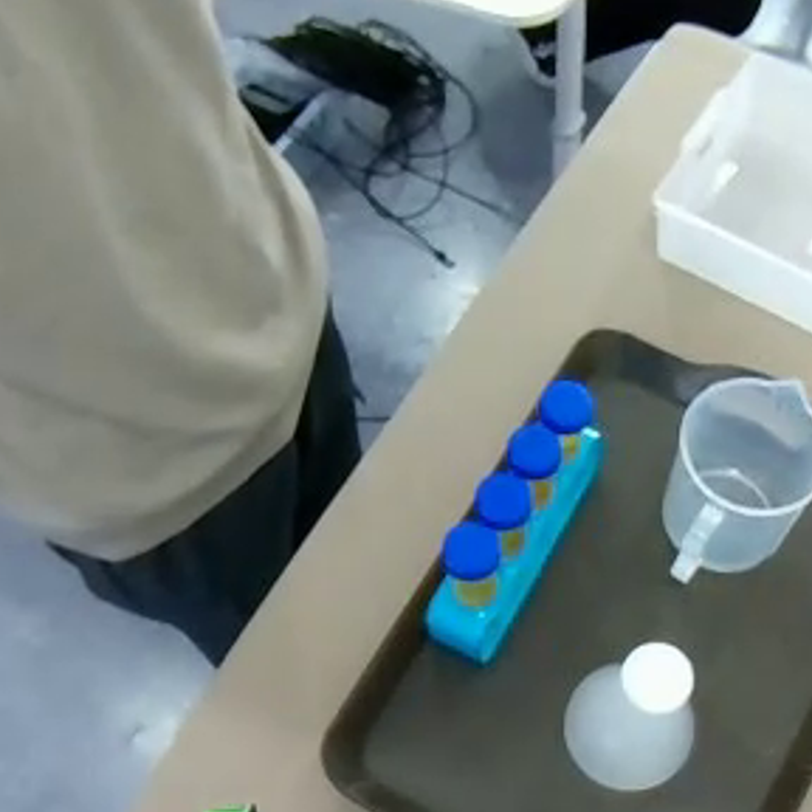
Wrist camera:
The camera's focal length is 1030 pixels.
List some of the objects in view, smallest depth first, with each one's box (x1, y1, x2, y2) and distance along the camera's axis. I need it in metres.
1. white plastic bottle: [564, 643, 694, 792], 0.557 m
2. blue tube rack: [426, 429, 606, 665], 0.638 m

